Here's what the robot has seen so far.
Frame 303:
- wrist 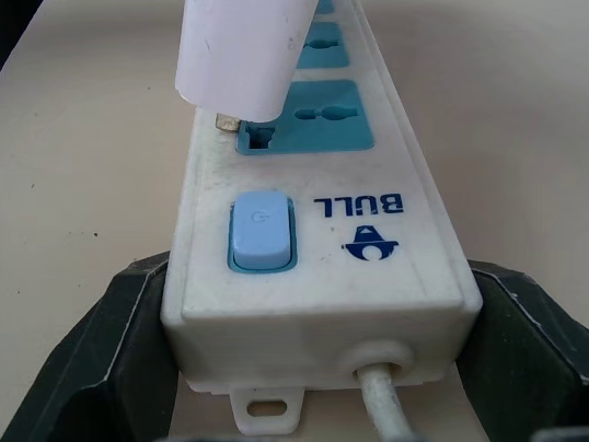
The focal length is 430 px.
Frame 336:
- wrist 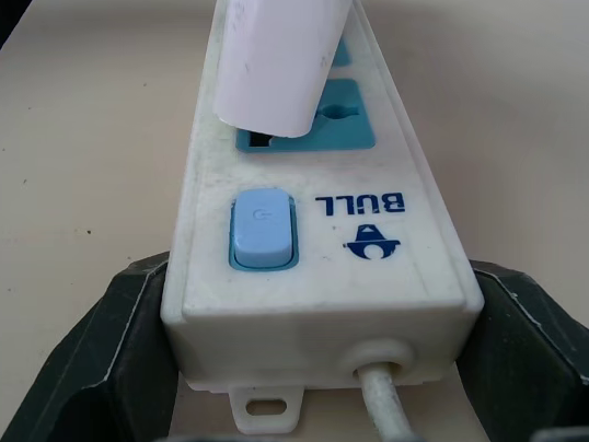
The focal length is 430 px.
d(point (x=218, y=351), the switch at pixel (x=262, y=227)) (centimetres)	2.4
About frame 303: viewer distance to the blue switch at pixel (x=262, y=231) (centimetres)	7.7
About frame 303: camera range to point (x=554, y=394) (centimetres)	6.2
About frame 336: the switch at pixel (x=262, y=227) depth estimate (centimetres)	7.8
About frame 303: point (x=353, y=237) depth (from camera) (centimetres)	8.0
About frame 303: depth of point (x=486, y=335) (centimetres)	7.5
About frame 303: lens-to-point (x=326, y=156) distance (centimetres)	9.4
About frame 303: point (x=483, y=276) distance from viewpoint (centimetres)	7.7
